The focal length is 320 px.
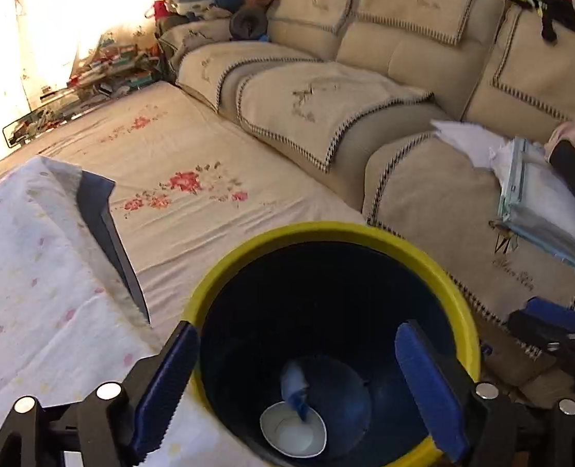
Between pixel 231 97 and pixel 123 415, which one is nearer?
pixel 123 415

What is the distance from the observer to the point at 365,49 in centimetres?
128.0

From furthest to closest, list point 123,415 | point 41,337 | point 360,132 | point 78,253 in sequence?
point 360,132 > point 78,253 > point 41,337 > point 123,415

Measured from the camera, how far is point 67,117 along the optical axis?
1.747 meters

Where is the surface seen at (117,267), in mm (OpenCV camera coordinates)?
(-270, 52, 451)

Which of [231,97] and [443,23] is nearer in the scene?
[443,23]

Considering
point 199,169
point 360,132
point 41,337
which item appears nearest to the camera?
point 41,337

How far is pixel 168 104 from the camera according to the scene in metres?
1.695

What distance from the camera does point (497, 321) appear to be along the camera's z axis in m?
0.618

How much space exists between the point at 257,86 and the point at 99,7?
1831 mm

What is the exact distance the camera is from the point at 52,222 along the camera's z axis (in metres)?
0.225

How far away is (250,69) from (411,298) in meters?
1.297

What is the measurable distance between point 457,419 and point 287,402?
0.307 m

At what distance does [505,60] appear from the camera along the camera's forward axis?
0.843 metres

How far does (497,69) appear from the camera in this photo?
0.878 metres

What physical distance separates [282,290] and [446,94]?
1151mm

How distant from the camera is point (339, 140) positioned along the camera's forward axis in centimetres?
90.3

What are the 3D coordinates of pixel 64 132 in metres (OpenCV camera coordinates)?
(-1.427, -0.661, 1.596)

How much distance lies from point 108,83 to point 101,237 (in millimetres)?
2105

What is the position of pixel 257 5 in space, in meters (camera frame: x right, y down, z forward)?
(-0.209, -1.535, 1.726)

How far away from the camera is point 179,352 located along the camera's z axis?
9.2 cm

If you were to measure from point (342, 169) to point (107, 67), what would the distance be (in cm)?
203.5

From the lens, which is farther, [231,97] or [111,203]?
[231,97]
